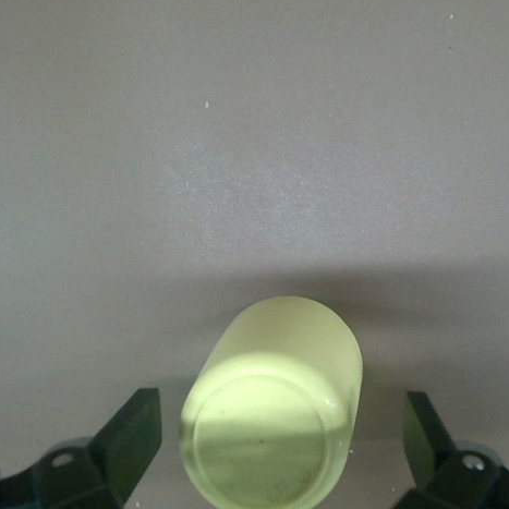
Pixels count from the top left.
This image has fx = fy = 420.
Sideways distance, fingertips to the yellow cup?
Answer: Left: 0.4 cm.
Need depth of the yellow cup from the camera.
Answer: 13.2 cm.
